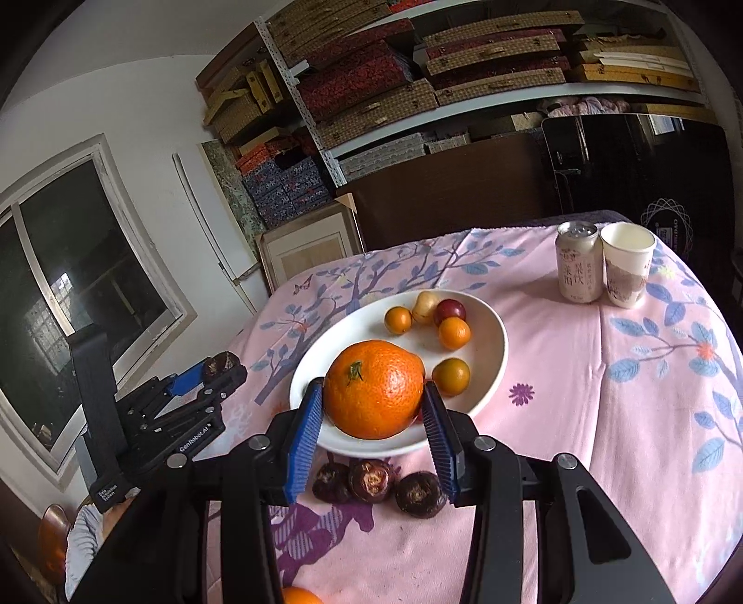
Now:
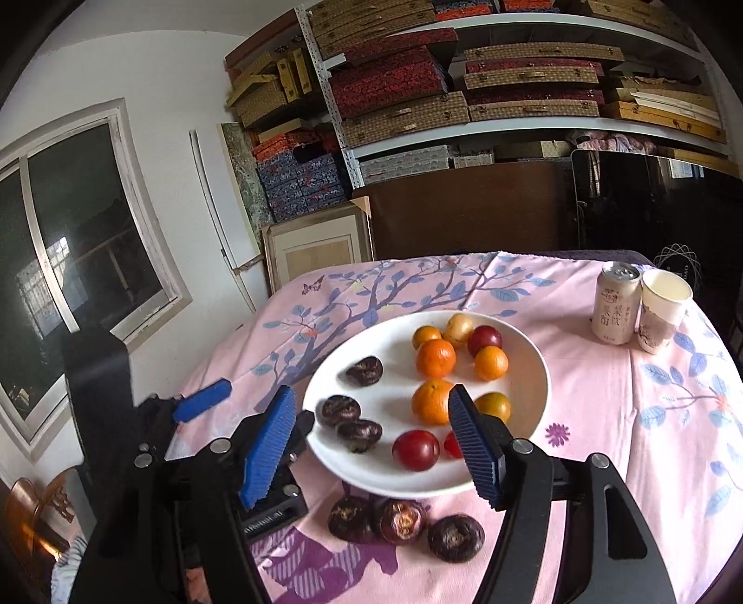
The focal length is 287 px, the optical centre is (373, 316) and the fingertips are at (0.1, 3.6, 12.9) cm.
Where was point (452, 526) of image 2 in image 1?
[415, 482]
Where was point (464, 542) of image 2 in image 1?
[426, 497]
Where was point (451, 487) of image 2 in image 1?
[413, 444]
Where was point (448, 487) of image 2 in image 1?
[411, 444]
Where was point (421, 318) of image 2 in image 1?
[393, 301]
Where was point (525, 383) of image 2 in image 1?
[486, 348]
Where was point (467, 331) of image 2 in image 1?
[432, 306]
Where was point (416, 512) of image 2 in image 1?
[384, 471]
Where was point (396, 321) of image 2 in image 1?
[371, 306]
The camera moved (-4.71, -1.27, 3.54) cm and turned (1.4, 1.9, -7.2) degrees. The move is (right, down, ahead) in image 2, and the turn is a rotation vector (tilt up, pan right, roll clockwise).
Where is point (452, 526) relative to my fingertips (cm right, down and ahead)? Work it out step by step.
Same point in image 1: (415, 482)
Lens distortion: too large to triangulate
Depth ≈ 16.0 cm
Right of the camera ≈ 5.6 cm
Down from the camera ≈ 15.0 cm
Offset = (right, down, depth) - fingertips = (5.6, 15.0, 16.0) - (0.1, 3.6, 12.9) = (5.5, 11.4, 3.1) cm
Would the fingertips close on that exact spot? no
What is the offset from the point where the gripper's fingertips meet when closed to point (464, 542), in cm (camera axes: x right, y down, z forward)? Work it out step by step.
Same point in image 1: (426, 497)
Lens distortion: too large to triangulate
Depth ≈ 14.7 cm
Right of the camera ≈ 6.4 cm
Down from the camera ≈ 15.8 cm
Offset = (right, down, depth) - fingertips = (6.4, 15.8, 14.7) - (0.1, 3.6, 12.9) = (6.3, 12.2, 1.8) cm
Would the fingertips close on that exact spot? no
